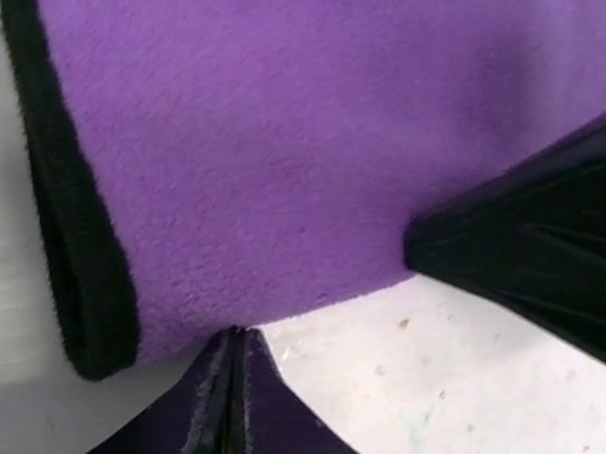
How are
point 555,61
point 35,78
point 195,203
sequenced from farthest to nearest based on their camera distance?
1. point 555,61
2. point 195,203
3. point 35,78

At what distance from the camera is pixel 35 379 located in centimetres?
12.4

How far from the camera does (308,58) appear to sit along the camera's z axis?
15.2 cm

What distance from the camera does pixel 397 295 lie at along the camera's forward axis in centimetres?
18.2

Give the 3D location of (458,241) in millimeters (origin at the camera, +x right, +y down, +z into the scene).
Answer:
(40, 4, 161)

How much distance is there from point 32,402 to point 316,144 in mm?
87

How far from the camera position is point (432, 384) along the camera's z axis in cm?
19.4

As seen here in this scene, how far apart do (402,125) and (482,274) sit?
45mm

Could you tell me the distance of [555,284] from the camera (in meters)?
0.151

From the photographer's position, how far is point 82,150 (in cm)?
12.2

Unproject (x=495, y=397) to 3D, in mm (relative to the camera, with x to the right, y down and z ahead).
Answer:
(65, 58, 213)

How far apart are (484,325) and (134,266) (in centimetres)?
12.4

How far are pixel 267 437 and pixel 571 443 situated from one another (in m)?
0.202

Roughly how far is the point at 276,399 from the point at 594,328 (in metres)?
0.087

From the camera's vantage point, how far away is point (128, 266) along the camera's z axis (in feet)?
0.424

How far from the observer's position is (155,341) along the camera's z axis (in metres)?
0.135

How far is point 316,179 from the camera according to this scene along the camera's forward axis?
0.509ft

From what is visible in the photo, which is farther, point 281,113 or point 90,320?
point 281,113

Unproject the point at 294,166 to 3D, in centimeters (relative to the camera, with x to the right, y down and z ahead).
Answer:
(-0.2, -1.5, 15.1)

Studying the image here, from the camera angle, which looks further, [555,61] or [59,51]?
[555,61]

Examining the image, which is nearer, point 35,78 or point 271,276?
point 35,78

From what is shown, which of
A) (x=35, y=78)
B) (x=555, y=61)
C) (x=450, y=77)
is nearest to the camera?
(x=35, y=78)
